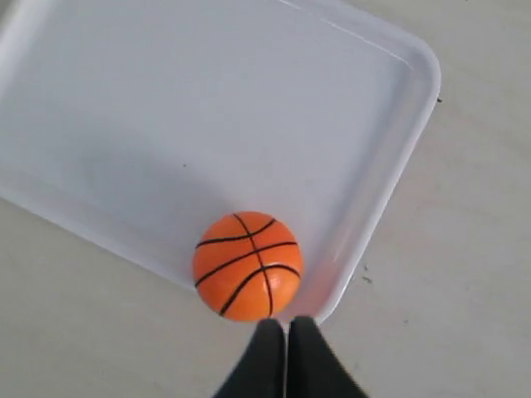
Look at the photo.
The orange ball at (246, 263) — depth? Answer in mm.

approximately 248mm

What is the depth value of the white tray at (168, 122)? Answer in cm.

approximately 32cm

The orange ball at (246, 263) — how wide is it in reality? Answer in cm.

approximately 6cm

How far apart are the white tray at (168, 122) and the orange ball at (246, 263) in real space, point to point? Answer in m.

approximately 0.12m

